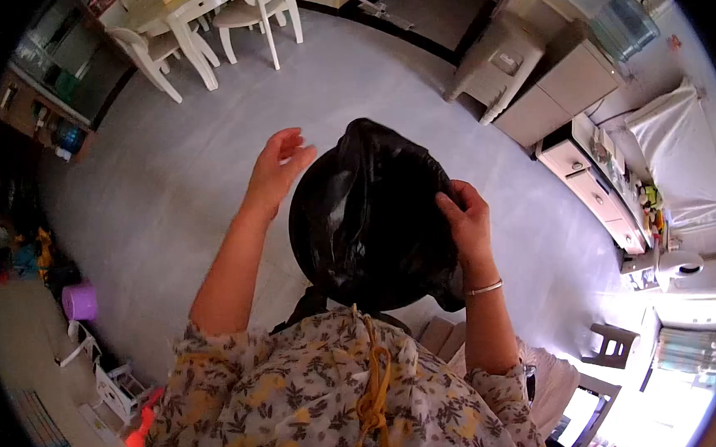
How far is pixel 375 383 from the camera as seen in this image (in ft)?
0.619

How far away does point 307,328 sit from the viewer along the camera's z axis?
1.067 ft

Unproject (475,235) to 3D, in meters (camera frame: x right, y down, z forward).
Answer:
(0.152, 0.014, 0.304)

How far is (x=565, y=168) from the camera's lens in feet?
4.384

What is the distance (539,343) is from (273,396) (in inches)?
77.67

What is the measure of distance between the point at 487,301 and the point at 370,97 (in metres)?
1.501

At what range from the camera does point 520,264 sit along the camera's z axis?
1358mm

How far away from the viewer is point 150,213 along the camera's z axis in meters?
1.193

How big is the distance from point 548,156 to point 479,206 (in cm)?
157.6

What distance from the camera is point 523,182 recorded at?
141.6 cm

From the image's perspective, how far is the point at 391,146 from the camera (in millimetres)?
338

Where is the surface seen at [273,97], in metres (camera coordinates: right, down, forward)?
(-0.530, -0.797, 1.399)

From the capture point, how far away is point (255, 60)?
141.1 cm

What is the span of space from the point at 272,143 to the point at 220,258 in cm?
16.6

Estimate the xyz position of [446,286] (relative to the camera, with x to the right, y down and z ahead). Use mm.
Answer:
(125, 87, 336)

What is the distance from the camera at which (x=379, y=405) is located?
0.167 meters

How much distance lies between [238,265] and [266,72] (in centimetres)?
163.1
